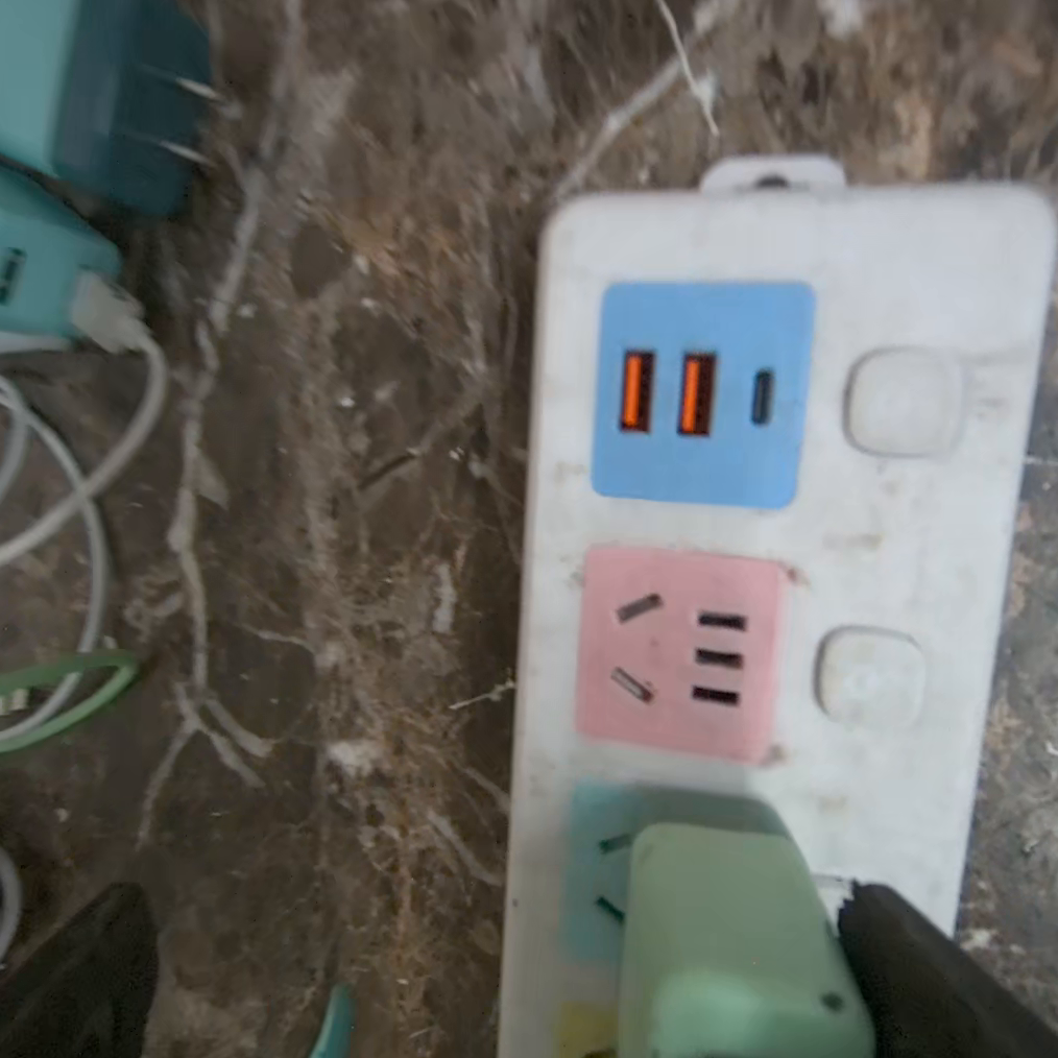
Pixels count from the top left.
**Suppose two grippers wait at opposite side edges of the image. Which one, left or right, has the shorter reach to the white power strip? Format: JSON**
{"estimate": "right"}

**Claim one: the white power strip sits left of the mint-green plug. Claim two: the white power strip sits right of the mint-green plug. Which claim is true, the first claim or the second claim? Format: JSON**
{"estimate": "the second claim"}

